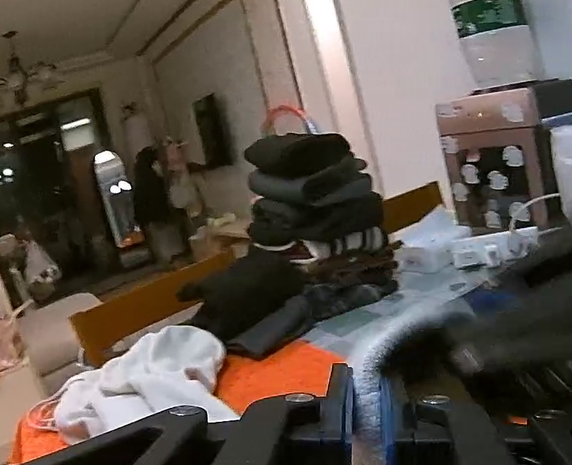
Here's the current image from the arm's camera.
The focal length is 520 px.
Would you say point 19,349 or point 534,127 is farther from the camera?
point 19,349
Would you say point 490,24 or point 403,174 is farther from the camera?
point 403,174
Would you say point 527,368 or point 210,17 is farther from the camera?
point 210,17
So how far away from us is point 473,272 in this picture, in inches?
~40.9 inches
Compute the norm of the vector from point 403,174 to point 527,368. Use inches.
~65.7 inches
